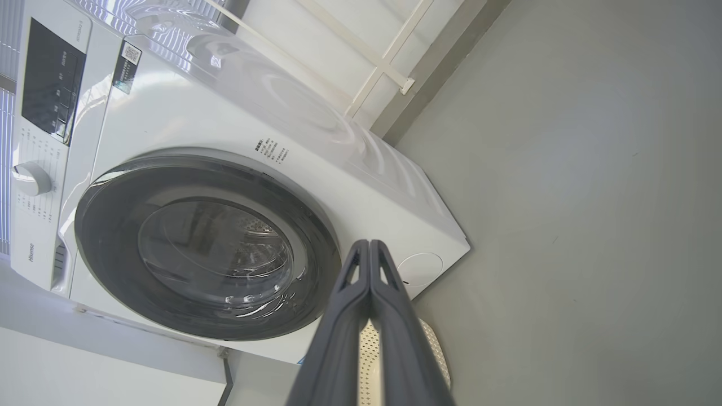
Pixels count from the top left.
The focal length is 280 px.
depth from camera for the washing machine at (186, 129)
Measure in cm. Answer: 39.0
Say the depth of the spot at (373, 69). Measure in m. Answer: 1.064
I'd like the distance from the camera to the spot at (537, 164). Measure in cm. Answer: 55.6
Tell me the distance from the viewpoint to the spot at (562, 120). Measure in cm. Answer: 55.4
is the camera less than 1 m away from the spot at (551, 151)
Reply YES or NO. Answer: YES
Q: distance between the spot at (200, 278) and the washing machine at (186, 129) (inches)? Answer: 14.2
